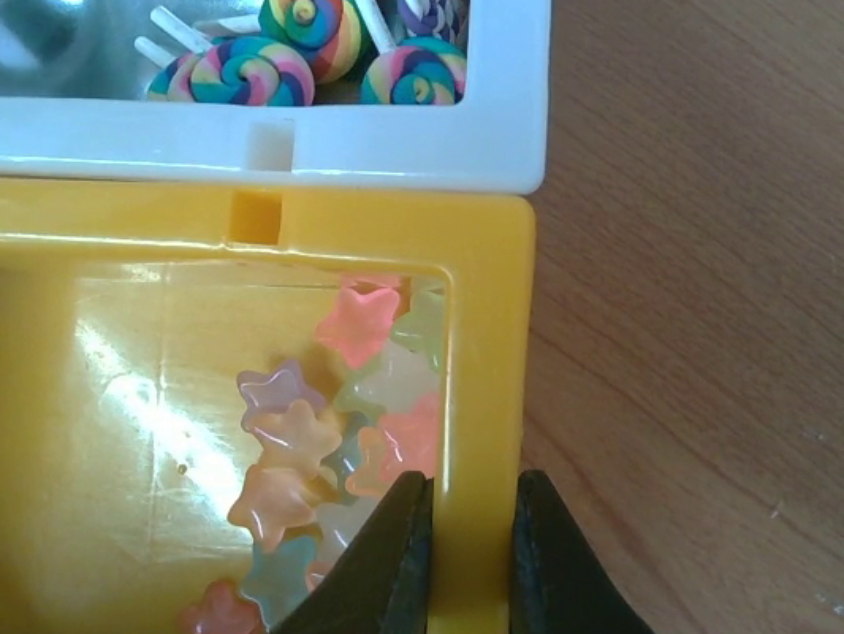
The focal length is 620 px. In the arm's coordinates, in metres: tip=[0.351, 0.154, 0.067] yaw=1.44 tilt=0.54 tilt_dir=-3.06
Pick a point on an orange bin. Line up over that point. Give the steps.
Orange bin: at (483, 335)
Where the gripper would land: (474, 505)
Error right in the picture ≈ 0.004 m
Error up in the picture ≈ 0.026 m
Picture right, in the arm's axes = (cos(yaw), sin(yaw)) = (cos(1.44), sin(1.44)) = (0.130, 0.991)
Picture up, in the arm's axes = (-sin(yaw), cos(yaw)) = (-0.991, 0.130)
Move = error right · picture right + error up · picture up = 0.004 · (0.130, 0.991) + 0.026 · (-0.991, 0.130) = (-0.025, 0.007) m
Goal = tip + move = (0.351, 0.154) + (-0.025, 0.007) = (0.326, 0.161) m
Length of the move = √((-0.025)² + 0.007²) = 0.026 m
Lined up before the move (within 0.02 m)? 0.026 ≥ 0.02, so no
